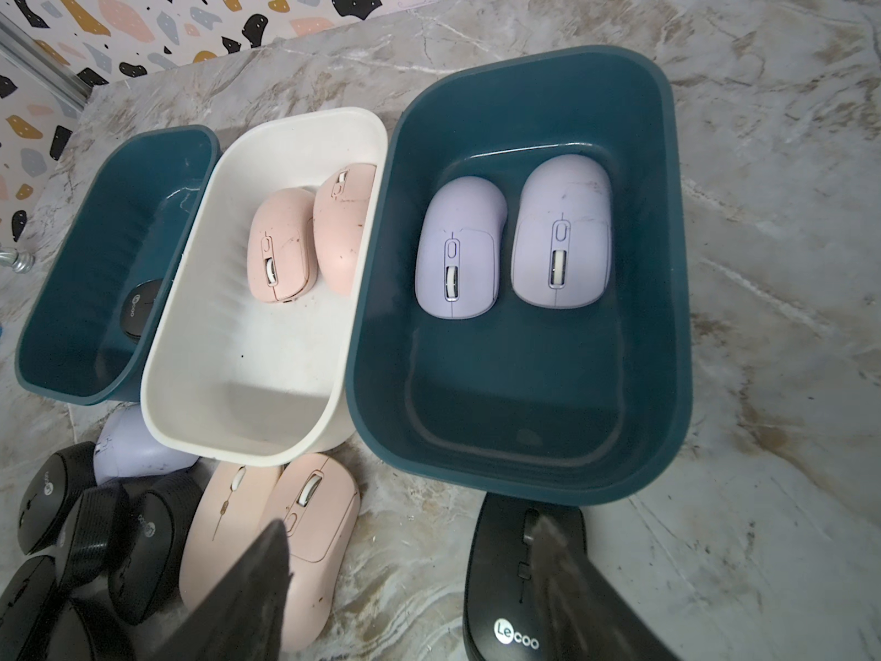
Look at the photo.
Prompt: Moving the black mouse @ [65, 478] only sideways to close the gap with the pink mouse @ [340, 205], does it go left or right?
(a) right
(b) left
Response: (a) right

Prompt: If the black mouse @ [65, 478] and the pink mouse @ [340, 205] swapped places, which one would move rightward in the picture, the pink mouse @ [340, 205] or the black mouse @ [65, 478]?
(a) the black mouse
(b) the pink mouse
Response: (a) the black mouse

